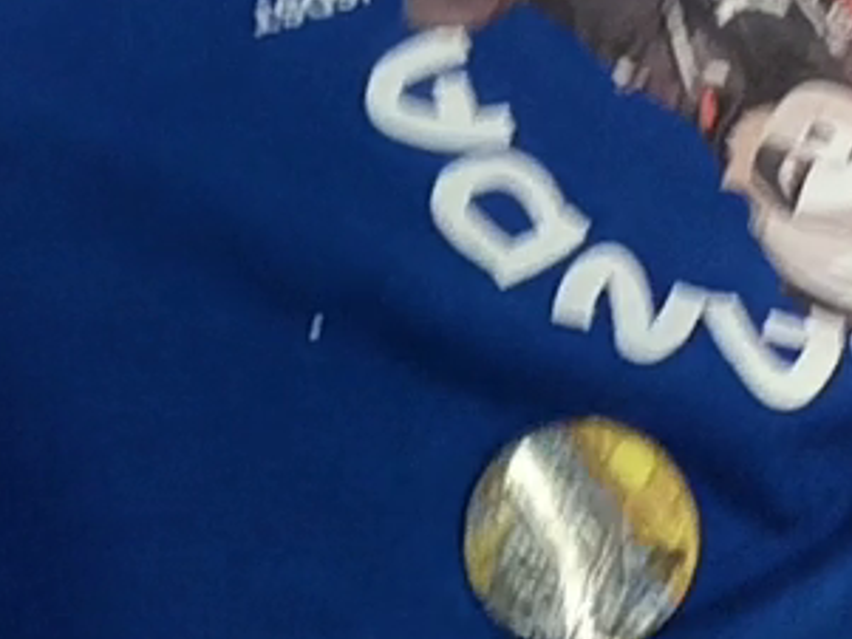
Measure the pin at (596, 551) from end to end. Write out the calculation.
Real span ≈ 4.4 cm
Edge pixels: (500, 455), (666, 621)
Span in the image = √((666 - 500)² + (621 - 455)²) = 235 px
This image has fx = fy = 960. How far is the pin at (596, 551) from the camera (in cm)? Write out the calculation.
Distance from the camera = focal length × real span / span in the image = 960 × 4.4 / 235 = 18.0 cm
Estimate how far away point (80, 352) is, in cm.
16.3
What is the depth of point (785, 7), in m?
0.230
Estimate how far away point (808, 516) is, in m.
0.185
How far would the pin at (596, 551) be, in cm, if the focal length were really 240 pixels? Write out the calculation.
Distance from the camera = focal length × real span / span in the image = 240 × 4.4 / 235 = 4.5 cm
